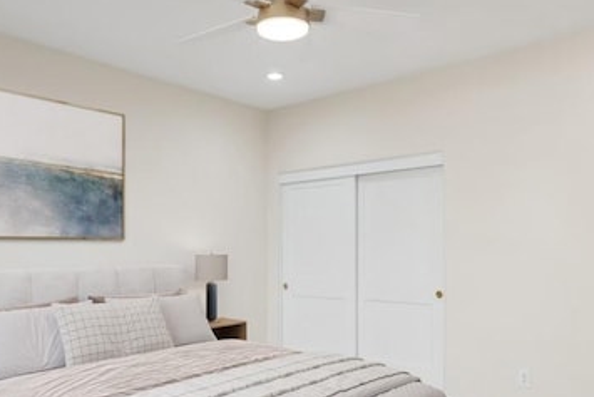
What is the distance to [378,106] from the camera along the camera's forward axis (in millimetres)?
4745

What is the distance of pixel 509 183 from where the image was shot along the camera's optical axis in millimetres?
3931

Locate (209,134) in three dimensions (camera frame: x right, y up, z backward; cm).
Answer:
(-84, 60, -502)

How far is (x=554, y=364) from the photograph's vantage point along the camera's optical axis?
3.60 m

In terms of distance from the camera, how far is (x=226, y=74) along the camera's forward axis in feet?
14.6

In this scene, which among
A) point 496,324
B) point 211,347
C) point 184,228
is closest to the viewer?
point 211,347

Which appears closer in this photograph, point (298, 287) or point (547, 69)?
point (547, 69)

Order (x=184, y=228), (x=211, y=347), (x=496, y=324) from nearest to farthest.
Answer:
(x=211, y=347)
(x=496, y=324)
(x=184, y=228)

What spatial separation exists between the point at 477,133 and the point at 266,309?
108 inches

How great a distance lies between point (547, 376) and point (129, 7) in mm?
3710

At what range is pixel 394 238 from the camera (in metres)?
4.65

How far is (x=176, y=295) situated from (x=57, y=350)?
3.76 feet

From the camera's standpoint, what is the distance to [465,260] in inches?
161

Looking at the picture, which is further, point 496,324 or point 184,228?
point 184,228

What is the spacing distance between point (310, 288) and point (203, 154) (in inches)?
66.6

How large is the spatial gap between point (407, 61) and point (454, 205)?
1.20m

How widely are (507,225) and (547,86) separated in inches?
40.1

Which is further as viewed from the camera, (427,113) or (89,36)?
(427,113)

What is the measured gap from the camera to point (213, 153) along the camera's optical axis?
5.03 metres

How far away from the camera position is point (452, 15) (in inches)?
133

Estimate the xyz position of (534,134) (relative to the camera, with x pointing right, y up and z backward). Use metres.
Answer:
(1.72, 0.45, -3.84)

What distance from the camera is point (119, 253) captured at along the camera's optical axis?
4169 mm

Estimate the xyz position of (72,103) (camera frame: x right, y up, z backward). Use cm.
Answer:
(-170, 71, -395)
